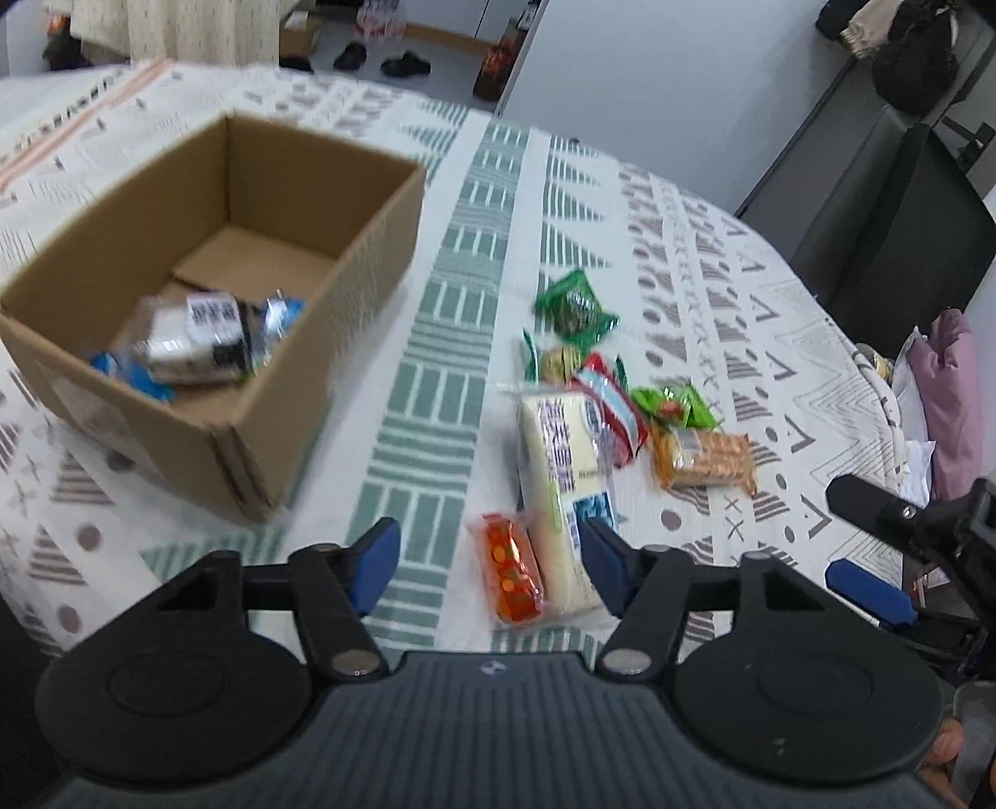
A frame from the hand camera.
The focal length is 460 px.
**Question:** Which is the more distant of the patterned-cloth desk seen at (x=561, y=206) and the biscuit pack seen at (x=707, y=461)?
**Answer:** The patterned-cloth desk.

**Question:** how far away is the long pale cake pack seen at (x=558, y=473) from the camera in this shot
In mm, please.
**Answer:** 224 millimetres.

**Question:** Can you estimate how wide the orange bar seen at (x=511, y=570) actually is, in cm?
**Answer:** 2.7 centimetres.

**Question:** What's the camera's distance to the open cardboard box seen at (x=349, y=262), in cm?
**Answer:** 17.8 centimetres.

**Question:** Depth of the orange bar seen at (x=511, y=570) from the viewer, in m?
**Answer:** 0.212 metres.

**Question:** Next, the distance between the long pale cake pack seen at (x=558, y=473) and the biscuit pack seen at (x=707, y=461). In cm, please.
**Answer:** 12.8 centimetres.

